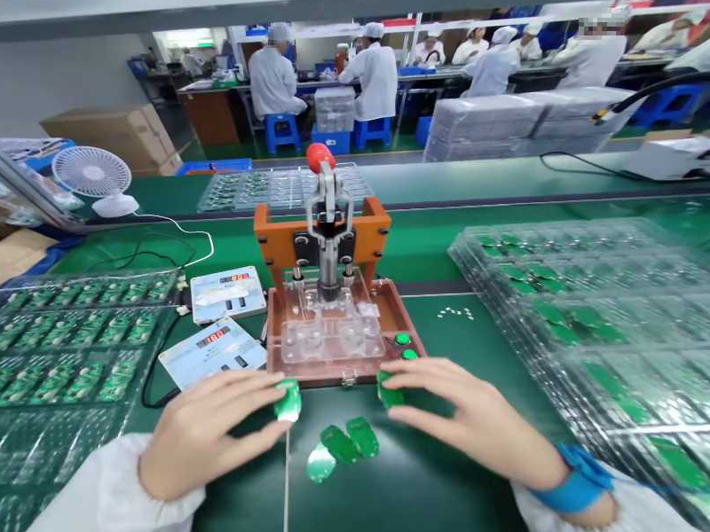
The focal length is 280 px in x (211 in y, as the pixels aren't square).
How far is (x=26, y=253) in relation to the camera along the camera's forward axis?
1.892 ft

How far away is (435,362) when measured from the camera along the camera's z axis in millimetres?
313

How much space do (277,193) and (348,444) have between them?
760 mm

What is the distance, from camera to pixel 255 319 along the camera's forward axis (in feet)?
1.490

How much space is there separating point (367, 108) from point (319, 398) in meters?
3.503

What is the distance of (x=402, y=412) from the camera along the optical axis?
0.910ft

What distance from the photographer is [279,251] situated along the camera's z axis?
0.266 m

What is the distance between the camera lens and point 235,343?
38.3 centimetres

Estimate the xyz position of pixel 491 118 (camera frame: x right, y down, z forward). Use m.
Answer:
(0.802, -1.186, 1.790)

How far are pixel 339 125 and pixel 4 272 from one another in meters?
3.125

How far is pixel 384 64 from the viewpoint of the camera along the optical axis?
2441 millimetres

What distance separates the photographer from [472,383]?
275 mm

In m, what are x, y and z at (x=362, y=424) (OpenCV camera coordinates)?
(0.006, 0.251, 0.346)

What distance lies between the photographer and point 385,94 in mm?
2746

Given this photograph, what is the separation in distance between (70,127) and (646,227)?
246.2cm

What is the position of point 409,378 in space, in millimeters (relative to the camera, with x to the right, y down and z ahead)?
(50, 145, 287)

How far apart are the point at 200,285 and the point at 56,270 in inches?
20.36
